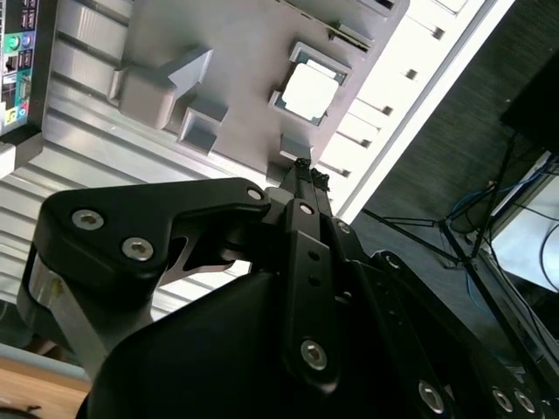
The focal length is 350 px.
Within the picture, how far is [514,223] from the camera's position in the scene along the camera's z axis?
124.8 cm

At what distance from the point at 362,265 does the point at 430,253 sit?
1.560 metres

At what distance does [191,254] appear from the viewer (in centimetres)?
10.4

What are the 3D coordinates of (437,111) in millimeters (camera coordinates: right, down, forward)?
(548, -333, 1186)

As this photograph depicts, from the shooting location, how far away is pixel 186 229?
9.3cm

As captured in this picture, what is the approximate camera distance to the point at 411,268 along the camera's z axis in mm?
1558

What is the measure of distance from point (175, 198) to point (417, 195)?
1.398 m

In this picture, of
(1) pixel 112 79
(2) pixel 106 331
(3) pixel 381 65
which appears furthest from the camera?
(3) pixel 381 65

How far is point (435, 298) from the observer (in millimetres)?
110

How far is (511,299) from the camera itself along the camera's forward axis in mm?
1104

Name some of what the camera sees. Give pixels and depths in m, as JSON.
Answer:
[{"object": "cpu", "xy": [310, 90], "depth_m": 0.320}]

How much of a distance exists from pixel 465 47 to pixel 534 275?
4.704 feet

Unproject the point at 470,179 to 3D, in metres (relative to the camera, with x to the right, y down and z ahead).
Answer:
(0.735, -0.109, 1.316)

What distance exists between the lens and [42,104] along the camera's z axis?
1.117 ft

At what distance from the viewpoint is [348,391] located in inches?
2.61

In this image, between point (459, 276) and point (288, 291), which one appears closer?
point (288, 291)

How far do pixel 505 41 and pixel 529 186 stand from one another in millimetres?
492

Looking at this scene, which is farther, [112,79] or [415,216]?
[415,216]
